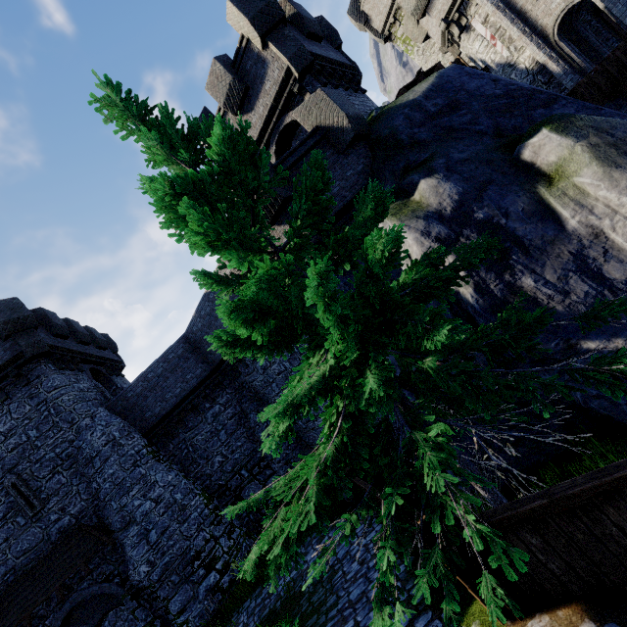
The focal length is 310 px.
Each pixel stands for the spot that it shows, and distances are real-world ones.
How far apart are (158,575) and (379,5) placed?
38974mm

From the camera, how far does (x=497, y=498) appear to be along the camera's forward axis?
4875mm

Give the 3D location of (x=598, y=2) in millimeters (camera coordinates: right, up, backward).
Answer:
(13227, 14456, -14570)

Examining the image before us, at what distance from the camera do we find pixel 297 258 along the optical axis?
6496mm

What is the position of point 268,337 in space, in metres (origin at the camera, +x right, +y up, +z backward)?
(-0.69, -0.37, -4.88)

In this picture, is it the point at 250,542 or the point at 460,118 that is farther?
the point at 250,542

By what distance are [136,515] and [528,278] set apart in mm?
17238

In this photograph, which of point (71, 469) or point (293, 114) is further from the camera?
point (71, 469)

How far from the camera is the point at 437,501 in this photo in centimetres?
338

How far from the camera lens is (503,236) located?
729cm

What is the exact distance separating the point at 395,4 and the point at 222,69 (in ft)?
65.3

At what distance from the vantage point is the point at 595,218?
6629mm

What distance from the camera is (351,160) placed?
408 inches

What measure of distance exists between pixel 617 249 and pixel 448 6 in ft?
67.1

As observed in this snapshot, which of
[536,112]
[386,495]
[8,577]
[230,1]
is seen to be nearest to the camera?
[386,495]

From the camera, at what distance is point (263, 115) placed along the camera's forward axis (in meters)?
13.7

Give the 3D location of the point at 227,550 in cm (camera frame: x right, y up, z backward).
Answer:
(-389, -1072, -1421)

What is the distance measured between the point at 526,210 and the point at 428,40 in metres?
25.4

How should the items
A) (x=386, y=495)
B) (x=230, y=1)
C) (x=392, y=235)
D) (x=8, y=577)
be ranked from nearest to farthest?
1. (x=392, y=235)
2. (x=386, y=495)
3. (x=230, y=1)
4. (x=8, y=577)

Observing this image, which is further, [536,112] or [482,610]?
[536,112]

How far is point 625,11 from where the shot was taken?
13859 mm

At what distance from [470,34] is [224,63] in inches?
613

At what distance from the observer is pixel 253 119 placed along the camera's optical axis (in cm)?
1404
